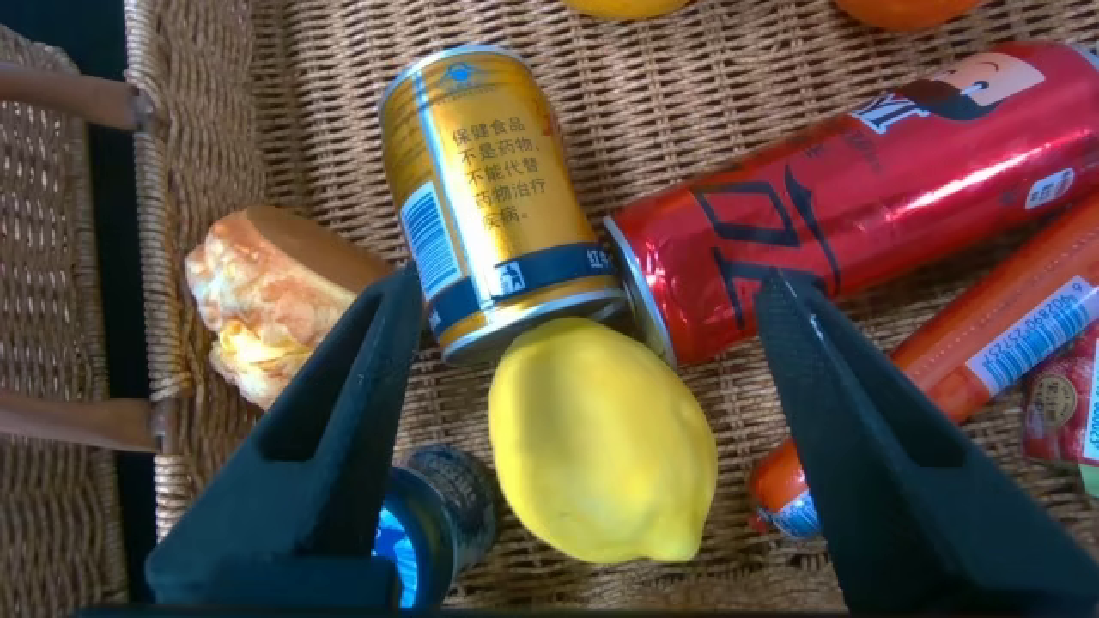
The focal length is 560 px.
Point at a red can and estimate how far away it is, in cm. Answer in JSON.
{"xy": [842, 189], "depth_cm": 17.0}
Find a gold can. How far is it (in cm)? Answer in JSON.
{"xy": [490, 189], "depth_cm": 17.6}
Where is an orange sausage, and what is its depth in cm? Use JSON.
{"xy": [1013, 327], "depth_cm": 17.1}
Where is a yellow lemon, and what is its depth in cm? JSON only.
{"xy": [601, 438], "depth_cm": 14.4}
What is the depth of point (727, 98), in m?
0.236
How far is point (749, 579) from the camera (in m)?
0.207
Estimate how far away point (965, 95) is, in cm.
16.8
